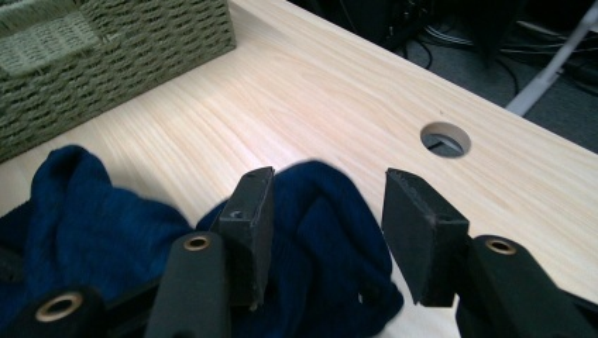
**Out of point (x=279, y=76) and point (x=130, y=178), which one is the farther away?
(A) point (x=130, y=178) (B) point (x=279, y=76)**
B

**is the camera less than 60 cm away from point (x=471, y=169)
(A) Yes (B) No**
A

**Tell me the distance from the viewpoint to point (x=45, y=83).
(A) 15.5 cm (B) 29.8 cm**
B

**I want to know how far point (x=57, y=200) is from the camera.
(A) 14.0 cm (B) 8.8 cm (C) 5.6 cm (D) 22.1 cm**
D

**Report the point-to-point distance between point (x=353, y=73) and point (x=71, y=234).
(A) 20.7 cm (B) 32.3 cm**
B

